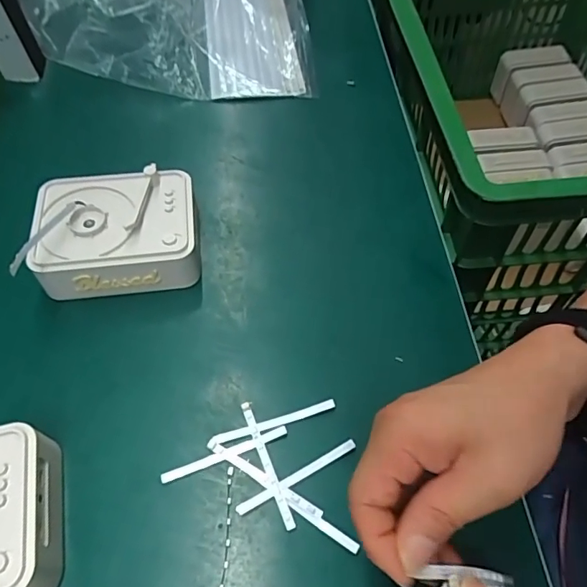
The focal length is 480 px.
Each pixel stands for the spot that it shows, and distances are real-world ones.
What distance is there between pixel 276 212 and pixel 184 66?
0.227 metres

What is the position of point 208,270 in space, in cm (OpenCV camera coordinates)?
(-7.3, -2.0, 41.4)

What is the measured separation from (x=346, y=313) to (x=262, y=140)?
0.704ft

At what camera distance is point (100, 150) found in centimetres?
51.7

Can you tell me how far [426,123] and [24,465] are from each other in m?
0.443

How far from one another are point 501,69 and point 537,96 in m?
0.132

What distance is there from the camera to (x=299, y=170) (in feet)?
1.597

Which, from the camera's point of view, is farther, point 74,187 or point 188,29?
point 188,29

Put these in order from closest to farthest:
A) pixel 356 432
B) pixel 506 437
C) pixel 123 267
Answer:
pixel 506 437 → pixel 356 432 → pixel 123 267

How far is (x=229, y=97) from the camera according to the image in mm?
538

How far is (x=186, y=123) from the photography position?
0.523 m

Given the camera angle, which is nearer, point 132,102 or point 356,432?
point 356,432

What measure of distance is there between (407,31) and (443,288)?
0.822ft

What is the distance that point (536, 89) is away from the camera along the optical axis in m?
0.885

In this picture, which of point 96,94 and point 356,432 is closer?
point 356,432

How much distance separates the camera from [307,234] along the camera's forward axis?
447 millimetres

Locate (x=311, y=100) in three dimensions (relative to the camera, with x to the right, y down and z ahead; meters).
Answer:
(0.020, -0.215, 0.538)

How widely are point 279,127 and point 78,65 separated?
250mm

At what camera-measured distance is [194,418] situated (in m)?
0.347

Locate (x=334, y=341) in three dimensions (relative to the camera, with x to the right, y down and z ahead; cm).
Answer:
(3.2, 3.8, 38.7)

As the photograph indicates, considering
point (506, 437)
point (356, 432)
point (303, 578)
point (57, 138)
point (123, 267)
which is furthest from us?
point (57, 138)

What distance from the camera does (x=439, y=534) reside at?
225 millimetres

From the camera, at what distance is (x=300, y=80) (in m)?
0.548
